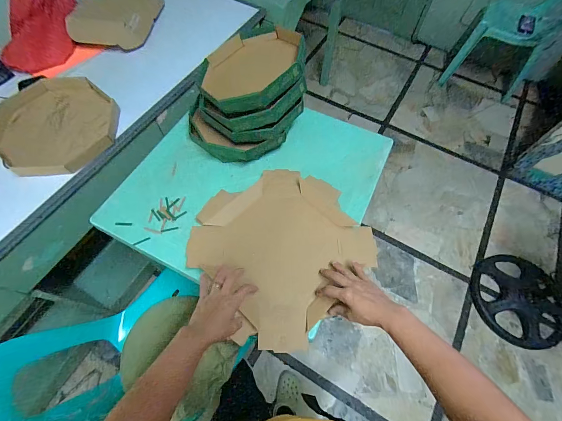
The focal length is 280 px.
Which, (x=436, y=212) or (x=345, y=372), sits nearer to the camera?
(x=345, y=372)

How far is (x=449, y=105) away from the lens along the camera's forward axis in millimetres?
1876

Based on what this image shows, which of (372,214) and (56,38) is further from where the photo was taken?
(372,214)

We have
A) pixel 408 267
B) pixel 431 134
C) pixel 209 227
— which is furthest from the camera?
pixel 431 134

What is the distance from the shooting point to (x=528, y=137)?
1.54 m

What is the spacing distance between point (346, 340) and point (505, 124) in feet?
5.80

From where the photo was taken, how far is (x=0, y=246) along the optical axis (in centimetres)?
63.5

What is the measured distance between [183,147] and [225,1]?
0.72 metres

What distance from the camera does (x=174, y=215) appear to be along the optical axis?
2.258ft

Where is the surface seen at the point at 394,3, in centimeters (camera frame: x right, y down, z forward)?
(87.8, -159.5, 217.0)

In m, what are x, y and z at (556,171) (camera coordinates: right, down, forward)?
(1.450, -0.205, 1.479)

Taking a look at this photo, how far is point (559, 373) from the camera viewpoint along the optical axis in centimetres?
115.1

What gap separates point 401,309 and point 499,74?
2280 mm

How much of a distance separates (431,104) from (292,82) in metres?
1.62

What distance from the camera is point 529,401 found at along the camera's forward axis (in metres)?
1.13

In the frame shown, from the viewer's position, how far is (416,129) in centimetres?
180.6

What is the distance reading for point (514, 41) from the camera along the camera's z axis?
180.2cm

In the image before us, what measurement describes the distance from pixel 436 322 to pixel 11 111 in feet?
5.52

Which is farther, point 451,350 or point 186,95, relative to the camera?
point 186,95

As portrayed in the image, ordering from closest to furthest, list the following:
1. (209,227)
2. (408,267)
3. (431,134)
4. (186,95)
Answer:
(209,227), (186,95), (408,267), (431,134)

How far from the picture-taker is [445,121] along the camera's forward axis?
184.3 centimetres

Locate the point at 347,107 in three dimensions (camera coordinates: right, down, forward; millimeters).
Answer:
(438, -680, 1857)

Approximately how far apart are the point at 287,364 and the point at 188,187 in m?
0.85
